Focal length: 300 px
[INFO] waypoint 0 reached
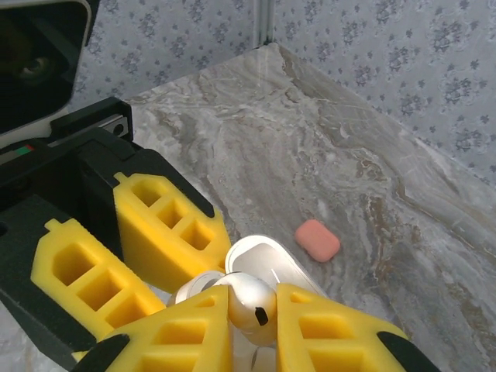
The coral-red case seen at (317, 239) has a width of 6 cm.
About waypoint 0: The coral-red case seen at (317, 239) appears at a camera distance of 41 cm.
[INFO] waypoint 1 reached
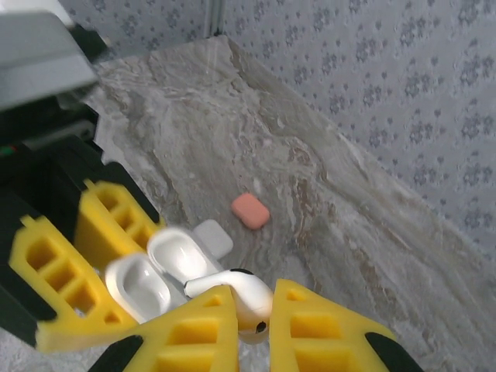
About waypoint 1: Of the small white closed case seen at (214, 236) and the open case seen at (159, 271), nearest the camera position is the open case.
